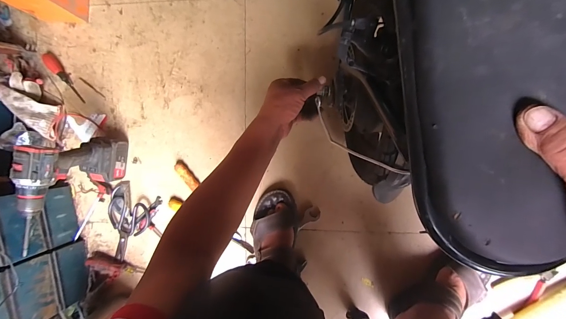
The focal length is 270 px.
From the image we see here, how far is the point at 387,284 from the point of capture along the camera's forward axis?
68.7 cm

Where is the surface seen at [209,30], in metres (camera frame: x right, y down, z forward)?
(-0.195, -0.339, 0.705)

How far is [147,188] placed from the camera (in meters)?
0.743

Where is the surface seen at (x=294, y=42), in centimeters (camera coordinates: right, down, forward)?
(2.9, -29.8, 68.4)

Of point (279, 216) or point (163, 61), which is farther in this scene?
point (163, 61)

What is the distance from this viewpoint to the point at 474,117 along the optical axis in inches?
7.38

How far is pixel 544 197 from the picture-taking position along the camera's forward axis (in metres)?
0.185

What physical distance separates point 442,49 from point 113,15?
2.797ft

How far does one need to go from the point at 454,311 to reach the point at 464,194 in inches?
21.50

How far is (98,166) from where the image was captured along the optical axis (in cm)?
66.2

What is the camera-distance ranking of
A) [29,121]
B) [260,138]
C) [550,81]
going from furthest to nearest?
1. [29,121]
2. [260,138]
3. [550,81]

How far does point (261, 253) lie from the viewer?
63.3 centimetres

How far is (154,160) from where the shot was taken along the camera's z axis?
73.0 cm

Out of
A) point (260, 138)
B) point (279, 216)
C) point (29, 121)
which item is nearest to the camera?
point (260, 138)

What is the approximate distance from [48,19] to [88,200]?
504mm

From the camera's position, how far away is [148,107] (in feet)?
2.393

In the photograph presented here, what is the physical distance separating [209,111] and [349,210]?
451 mm

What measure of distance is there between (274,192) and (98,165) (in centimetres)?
44.0

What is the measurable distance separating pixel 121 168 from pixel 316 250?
567 millimetres

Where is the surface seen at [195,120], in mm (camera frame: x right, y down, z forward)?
(-234, -104, 716)

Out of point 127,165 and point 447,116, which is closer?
point 447,116

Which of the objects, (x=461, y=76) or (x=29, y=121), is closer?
(x=461, y=76)

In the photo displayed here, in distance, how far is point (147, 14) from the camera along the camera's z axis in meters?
0.719
